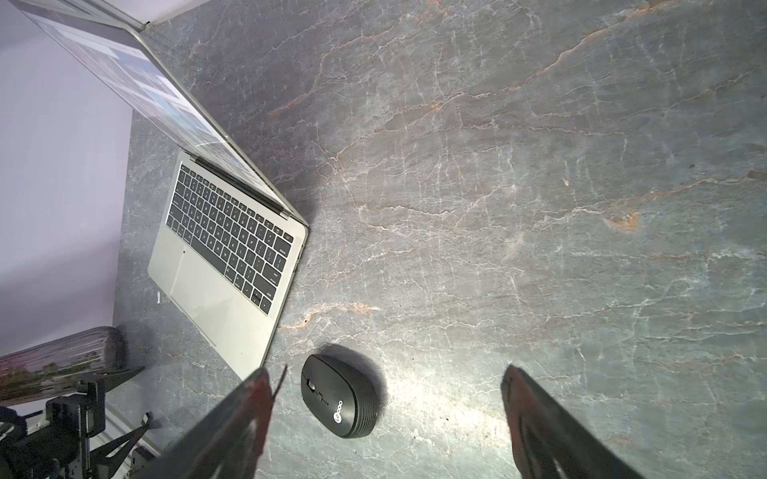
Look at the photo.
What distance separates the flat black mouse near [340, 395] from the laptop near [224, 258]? about 25.2 centimetres
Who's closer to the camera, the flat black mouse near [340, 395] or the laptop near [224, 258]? the flat black mouse
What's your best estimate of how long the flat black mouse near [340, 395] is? about 9.4 centimetres
